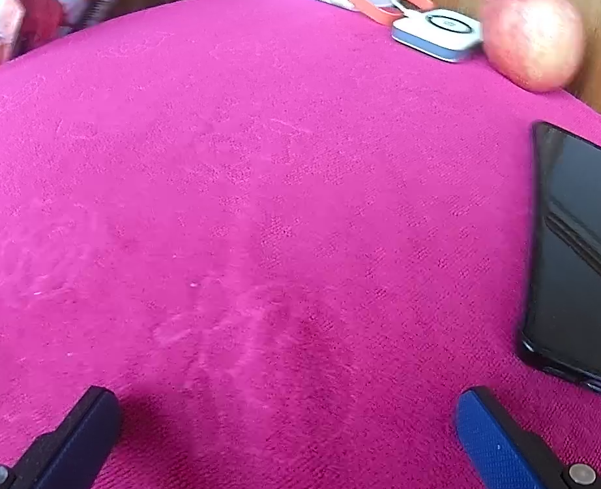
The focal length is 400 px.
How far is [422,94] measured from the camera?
22.8 cm

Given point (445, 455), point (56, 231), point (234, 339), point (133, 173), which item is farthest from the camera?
point (133, 173)

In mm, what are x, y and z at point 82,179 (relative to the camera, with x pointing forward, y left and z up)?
(175, 107, 34)

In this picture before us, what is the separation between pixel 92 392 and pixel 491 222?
16.2 centimetres

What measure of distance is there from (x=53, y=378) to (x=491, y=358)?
0.486ft

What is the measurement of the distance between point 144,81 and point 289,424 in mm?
230

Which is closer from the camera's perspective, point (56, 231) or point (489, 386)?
point (489, 386)

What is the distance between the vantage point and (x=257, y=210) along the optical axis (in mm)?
161

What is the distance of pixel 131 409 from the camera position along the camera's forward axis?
0.107m

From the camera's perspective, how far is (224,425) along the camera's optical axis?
10.7 centimetres

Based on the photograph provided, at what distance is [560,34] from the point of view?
202 mm

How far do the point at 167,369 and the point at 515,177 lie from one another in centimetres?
17.9

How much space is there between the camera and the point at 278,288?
0.137m

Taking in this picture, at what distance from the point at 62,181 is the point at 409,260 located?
16.6cm

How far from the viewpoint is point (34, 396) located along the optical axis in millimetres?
106

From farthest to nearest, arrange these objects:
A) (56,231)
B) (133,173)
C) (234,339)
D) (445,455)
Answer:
(133,173)
(56,231)
(234,339)
(445,455)

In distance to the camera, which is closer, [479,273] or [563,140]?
[479,273]

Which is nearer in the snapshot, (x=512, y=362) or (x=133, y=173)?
(x=512, y=362)

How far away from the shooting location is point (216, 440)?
10.3 cm

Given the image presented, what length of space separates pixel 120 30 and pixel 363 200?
301 millimetres

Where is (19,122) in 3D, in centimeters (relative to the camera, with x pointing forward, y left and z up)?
(21.5, 18.9, 8.7)

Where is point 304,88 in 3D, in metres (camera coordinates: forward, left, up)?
(0.227, -0.003, 0.093)

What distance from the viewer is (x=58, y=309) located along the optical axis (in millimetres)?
129
